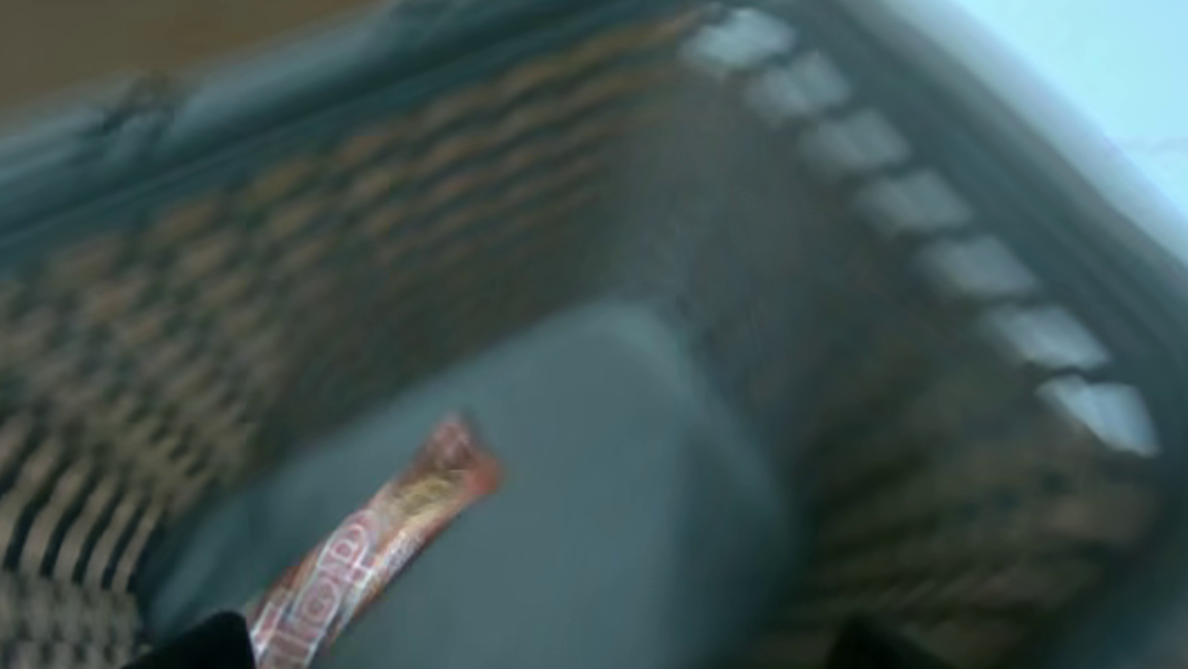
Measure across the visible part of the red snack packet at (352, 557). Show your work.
Physical size ≈ 4.3 cm
Edges: (329, 535), (382, 587)
Size in pixels = √((382 − 329)² + (587 − 535)²) = 74 px
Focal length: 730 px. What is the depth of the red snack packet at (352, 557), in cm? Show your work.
Depth = focal length × physical size ÷ size in pixels = 730 × 4.3 ÷ 74 = 42.4 cm
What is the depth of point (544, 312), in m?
0.482
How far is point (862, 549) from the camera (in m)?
0.397
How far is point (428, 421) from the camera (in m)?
0.469
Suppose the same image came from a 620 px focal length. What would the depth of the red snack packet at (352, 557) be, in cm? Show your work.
Depth = focal length × physical size ÷ size in pixels = 620 × 4.3 ÷ 74 = 36.0 cm
